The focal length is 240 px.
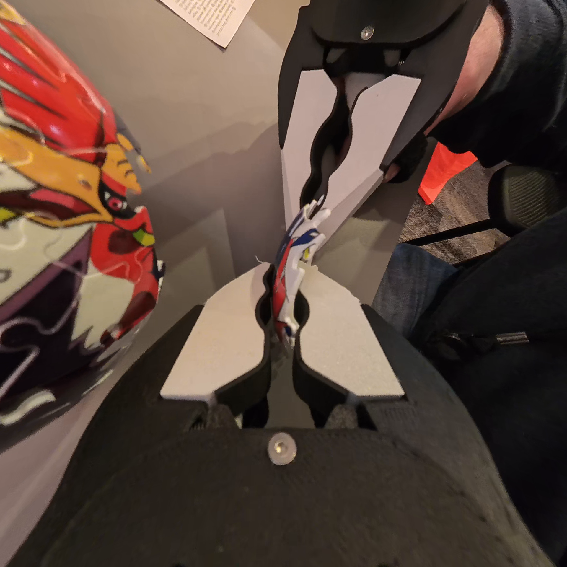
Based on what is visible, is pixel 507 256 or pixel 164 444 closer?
pixel 164 444

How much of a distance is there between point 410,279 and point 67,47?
35.3 centimetres

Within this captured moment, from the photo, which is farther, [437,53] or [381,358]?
[437,53]

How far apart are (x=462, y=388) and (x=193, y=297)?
0.213 m

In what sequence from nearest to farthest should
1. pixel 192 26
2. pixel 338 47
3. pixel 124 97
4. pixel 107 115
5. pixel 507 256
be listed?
pixel 107 115 → pixel 338 47 → pixel 124 97 → pixel 192 26 → pixel 507 256

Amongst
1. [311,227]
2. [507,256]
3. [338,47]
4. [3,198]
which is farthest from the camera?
[507,256]

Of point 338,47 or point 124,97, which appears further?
point 124,97

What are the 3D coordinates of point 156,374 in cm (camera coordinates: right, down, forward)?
(-3.6, 2.6, 6.8)

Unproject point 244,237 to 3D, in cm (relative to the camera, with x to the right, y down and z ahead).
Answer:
(-2.9, -3.4, 17.8)

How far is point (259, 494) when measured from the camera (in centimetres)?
4.3

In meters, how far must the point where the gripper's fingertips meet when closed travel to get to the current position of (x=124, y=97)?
0.155

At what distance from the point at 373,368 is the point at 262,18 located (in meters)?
0.295

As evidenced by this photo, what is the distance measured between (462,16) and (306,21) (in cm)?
7.5

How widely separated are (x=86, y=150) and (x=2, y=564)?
19.4 cm

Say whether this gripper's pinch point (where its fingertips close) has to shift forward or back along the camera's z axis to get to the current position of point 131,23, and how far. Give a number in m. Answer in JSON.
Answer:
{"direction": "forward", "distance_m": 0.022}

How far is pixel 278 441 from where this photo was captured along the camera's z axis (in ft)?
0.167

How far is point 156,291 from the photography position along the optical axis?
0.260ft

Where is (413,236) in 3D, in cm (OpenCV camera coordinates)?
(68.8, -25.0, 126.2)

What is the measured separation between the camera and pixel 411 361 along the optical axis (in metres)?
0.072

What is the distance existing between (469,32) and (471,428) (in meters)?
0.154

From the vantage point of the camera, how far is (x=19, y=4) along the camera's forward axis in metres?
0.140

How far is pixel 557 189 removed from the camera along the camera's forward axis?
0.244 metres

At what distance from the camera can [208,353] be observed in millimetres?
74

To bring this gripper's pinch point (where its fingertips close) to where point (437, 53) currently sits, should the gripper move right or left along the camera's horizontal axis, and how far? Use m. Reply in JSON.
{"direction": "right", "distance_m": 0.070}

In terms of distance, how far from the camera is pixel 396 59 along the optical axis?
0.114m

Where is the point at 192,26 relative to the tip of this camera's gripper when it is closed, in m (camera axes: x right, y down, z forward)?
(-0.069, -0.185, 0.039)

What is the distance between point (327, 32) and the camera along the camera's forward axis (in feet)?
0.401
